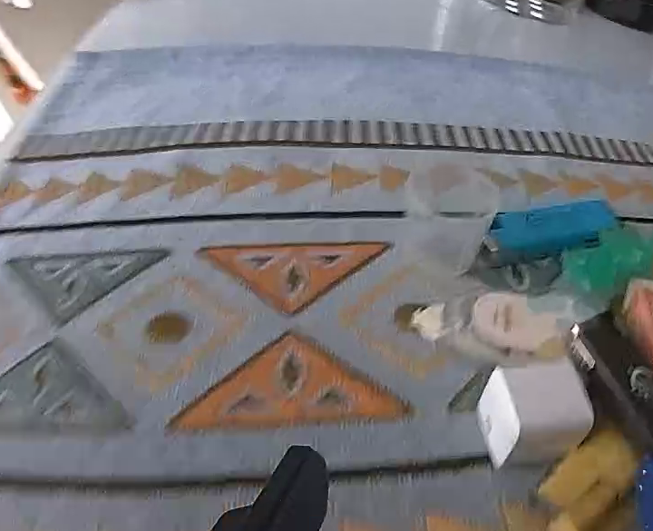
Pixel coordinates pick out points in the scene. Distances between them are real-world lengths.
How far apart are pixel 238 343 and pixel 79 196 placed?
13.1 centimetres

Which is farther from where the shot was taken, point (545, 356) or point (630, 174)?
point (630, 174)

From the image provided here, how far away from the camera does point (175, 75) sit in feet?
1.188

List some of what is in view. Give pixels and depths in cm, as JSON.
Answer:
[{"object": "black stick", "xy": [643, 408], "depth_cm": 16.0}, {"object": "white block", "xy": [530, 417], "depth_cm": 15.6}]

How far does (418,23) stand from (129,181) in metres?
0.305

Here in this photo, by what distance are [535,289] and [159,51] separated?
320 mm

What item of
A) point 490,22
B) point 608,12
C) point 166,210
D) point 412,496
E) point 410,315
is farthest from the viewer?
point 608,12

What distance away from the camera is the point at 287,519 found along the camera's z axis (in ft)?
0.318

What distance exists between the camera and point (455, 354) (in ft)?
0.678

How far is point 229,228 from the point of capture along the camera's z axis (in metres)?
0.253

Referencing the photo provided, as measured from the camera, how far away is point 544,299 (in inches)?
8.16

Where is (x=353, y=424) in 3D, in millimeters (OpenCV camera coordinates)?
(8, 54, 185)

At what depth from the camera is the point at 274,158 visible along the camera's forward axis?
29.4 centimetres

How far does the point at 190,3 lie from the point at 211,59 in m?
0.146

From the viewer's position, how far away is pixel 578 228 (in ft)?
0.805

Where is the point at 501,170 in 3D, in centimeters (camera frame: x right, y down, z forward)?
(9.6, -5.4, 29.7)

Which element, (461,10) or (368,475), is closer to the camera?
(368,475)

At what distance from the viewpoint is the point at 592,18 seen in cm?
55.6
